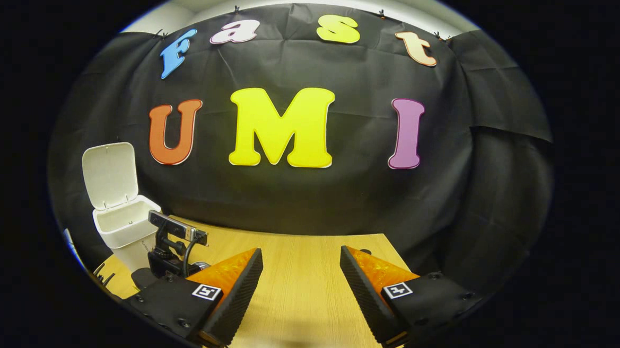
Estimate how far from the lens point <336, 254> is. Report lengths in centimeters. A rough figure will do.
57 cm.
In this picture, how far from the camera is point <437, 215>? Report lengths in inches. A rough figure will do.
Depth: 25 in.
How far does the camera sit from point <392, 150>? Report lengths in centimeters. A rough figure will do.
57 cm from the camera.
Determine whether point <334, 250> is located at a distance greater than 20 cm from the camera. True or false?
true
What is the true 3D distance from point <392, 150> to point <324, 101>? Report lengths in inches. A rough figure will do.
Approximately 12 in.
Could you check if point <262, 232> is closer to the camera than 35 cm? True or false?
false
